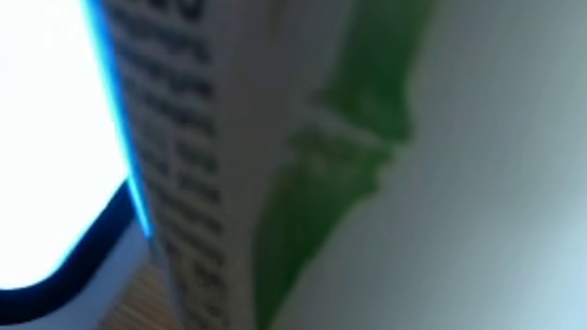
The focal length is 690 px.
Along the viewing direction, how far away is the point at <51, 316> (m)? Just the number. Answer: 0.136
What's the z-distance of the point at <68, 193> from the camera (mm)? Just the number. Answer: 138
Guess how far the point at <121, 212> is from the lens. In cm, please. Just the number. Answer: 14.3
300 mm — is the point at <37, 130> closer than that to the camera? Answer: Yes
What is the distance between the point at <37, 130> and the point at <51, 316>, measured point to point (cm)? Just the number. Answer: 3.5
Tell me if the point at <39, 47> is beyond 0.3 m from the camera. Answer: No
